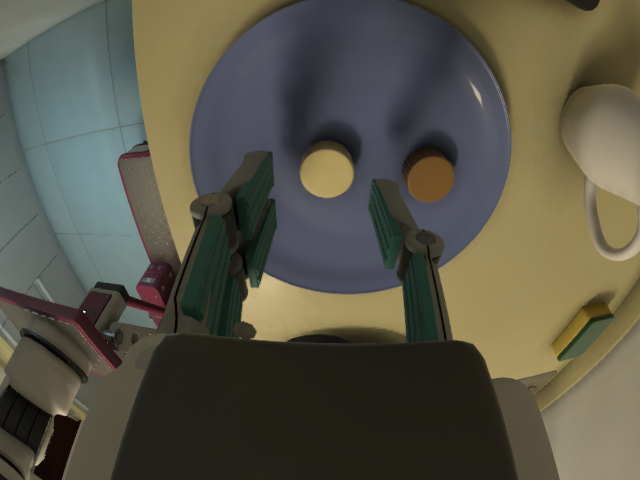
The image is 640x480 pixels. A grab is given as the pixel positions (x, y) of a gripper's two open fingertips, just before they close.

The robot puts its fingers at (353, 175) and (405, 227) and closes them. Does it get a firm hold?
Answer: No

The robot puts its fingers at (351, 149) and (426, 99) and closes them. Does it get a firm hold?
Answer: No

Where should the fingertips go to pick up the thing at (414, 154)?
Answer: [[391, 195], [458, 147]]

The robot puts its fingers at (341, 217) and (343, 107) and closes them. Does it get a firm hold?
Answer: Yes

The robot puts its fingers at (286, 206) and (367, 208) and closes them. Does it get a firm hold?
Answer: No

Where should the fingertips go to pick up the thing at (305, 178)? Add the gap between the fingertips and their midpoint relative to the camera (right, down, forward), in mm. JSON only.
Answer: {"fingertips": [[283, 165], [371, 166]], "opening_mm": 53, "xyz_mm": [4, -45, 169]}

